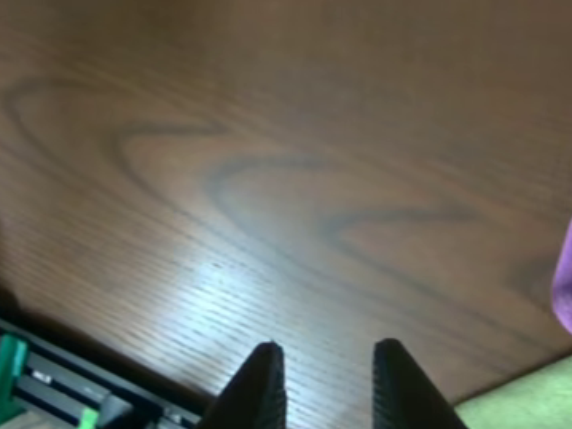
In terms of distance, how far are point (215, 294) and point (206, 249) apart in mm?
35

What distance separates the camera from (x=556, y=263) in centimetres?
33.7

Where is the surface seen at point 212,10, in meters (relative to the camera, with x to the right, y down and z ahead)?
(-0.057, -0.160, 0.401)

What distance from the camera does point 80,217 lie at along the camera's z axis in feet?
1.453

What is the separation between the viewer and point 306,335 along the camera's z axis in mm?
390

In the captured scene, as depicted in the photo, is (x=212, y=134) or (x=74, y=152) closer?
(x=212, y=134)

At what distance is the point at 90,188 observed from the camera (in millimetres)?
439

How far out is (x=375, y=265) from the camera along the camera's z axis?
1.224 ft

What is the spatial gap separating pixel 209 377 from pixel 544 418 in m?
0.242

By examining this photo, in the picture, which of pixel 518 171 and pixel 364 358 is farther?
pixel 364 358

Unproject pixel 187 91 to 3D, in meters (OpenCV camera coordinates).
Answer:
(-0.077, -0.097, 0.410)

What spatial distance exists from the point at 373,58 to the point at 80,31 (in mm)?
249

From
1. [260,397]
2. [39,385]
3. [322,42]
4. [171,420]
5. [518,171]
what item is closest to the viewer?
[260,397]

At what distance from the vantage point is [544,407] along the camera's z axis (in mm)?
325

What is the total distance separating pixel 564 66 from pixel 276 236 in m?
0.235

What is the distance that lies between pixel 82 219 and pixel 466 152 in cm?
31.2

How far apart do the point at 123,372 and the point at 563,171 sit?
36.3 centimetres

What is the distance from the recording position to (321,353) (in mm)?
388

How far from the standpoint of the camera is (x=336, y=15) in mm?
373

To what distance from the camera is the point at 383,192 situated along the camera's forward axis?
0.369 metres

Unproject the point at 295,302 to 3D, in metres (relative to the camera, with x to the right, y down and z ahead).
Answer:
(0.008, 0.065, 0.392)

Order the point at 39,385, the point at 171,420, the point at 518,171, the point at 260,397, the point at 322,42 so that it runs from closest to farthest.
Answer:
1. the point at 260,397
2. the point at 518,171
3. the point at 322,42
4. the point at 171,420
5. the point at 39,385

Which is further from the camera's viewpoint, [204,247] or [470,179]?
[204,247]
